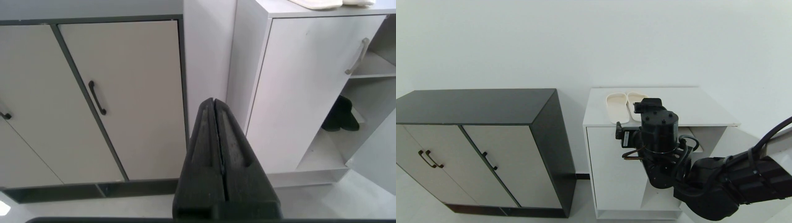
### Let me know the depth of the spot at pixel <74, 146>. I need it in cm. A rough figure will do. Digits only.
59

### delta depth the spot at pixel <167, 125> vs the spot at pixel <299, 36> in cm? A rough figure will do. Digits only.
13

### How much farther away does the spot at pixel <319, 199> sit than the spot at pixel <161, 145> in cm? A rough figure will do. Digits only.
22

